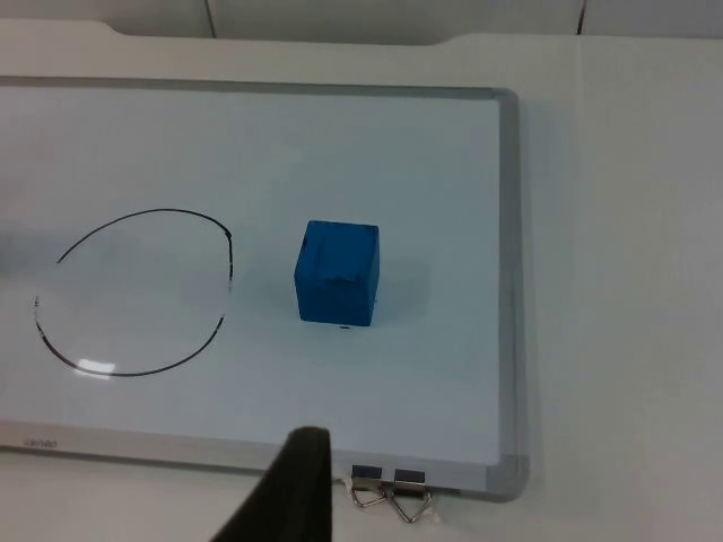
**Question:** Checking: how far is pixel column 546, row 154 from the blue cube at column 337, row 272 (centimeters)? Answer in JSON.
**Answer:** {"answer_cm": 24.5}

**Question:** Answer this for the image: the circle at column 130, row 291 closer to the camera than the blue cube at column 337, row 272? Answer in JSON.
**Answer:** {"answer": false}

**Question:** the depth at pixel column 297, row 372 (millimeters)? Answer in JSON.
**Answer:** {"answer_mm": 444}

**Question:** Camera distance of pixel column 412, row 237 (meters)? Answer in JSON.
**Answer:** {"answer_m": 0.515}

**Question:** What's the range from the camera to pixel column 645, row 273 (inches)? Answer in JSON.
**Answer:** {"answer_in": 19.1}

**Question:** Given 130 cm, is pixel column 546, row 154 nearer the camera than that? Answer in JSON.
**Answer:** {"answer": true}

